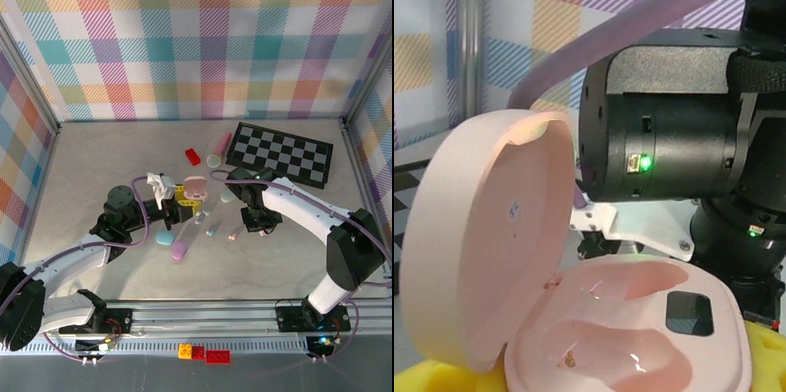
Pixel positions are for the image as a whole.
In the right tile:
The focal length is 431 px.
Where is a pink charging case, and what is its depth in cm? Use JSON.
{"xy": [623, 364], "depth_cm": 6.5}
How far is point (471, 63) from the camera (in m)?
0.799
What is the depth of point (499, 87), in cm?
82.8
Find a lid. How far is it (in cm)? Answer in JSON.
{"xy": [487, 233], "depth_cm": 6.4}
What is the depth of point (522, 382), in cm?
6.0
